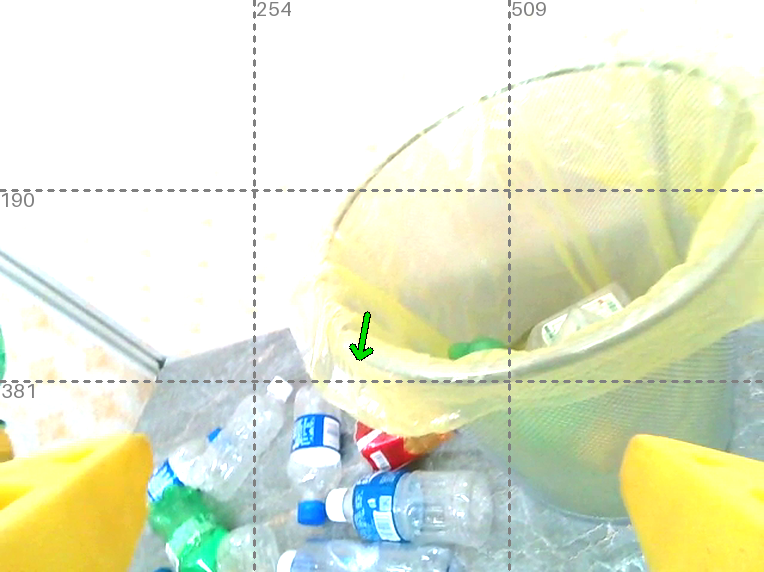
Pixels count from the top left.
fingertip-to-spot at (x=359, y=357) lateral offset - 15 millimeters to the left
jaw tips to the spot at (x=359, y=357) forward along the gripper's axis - 134 millimeters
